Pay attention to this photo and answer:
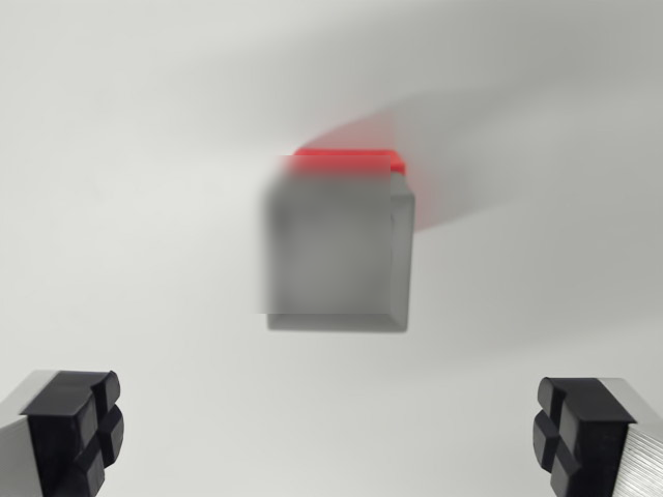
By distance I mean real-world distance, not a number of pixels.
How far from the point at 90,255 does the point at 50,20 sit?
0.415 feet

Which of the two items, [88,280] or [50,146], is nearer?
[50,146]

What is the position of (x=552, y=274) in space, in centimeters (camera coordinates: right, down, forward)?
(12.3, 1.4, 30.5)

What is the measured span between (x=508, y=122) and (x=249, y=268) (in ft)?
0.542

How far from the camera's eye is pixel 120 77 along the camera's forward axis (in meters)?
0.277

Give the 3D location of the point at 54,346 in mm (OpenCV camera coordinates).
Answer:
(-175, 59, 325)

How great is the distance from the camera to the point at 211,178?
292 mm

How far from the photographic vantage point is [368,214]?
0.190 meters

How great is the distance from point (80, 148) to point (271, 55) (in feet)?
0.384

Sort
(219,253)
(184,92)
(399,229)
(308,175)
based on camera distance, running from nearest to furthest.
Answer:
(399,229) < (308,175) < (184,92) < (219,253)

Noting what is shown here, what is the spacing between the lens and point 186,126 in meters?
0.284

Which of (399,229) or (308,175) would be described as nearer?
(399,229)

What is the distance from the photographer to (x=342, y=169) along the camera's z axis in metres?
0.242

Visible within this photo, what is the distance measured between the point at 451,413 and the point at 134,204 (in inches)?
9.05

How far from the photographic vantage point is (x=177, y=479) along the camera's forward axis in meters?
0.353

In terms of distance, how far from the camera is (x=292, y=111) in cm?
28.1

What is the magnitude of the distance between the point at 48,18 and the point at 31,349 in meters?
0.193

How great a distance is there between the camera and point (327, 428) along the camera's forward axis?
33.8cm

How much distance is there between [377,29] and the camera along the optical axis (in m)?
0.268

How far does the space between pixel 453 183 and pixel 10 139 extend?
24.3cm

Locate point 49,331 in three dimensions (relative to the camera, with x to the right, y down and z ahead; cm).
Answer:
(-17.7, 5.0, 32.2)

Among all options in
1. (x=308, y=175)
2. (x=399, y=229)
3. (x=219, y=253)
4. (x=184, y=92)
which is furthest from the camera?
(x=219, y=253)
